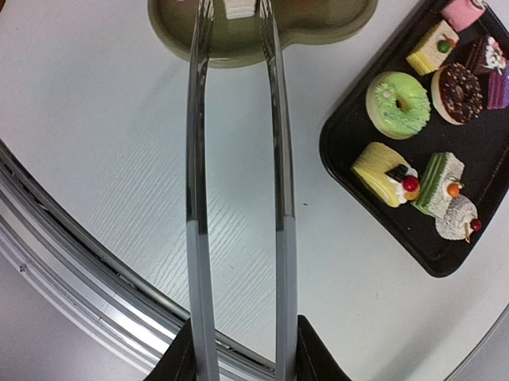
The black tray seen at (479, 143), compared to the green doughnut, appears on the right side in the image.
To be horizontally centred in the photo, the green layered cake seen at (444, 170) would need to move left.
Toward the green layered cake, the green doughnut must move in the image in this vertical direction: down.
